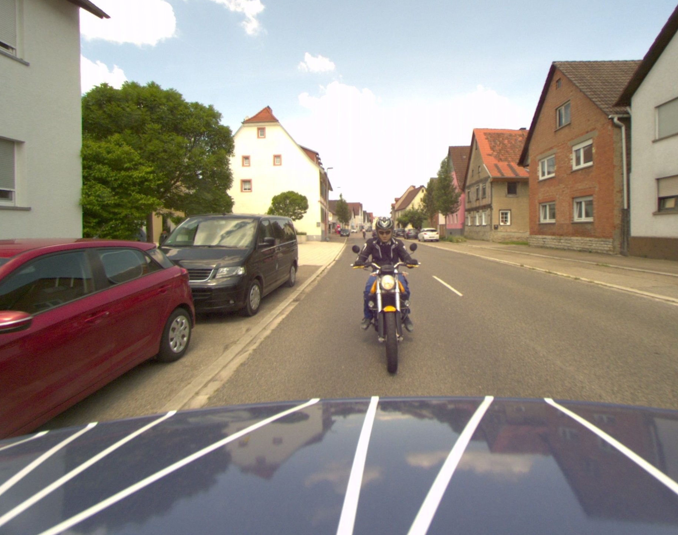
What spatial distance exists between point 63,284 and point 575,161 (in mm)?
20188

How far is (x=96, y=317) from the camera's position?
3.23m

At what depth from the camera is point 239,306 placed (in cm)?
576

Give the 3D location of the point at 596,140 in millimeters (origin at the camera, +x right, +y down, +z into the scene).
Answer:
(12077, -5891, 13962)

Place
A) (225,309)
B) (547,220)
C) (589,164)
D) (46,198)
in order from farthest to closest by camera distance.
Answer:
(547,220) → (589,164) → (46,198) → (225,309)

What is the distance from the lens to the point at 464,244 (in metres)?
28.7

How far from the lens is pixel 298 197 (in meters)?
30.7

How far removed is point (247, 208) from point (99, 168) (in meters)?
28.3

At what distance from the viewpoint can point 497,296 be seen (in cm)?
772

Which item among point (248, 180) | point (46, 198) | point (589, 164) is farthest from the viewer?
point (248, 180)

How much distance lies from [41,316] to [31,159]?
663cm

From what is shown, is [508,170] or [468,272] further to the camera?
[508,170]

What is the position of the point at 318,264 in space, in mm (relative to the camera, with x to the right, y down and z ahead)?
(-831, -210, 16109)

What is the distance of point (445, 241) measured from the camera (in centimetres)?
3386

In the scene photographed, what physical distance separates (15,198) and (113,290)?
6325mm

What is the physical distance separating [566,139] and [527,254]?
6614 millimetres

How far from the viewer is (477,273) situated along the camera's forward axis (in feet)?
38.0

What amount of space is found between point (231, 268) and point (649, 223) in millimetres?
15068

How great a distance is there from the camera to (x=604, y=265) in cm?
1159

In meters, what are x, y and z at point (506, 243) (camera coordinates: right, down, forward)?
(14.43, -2.09, 27.37)

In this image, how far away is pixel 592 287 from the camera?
820cm

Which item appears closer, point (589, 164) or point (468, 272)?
point (468, 272)

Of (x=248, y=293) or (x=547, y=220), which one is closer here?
(x=248, y=293)
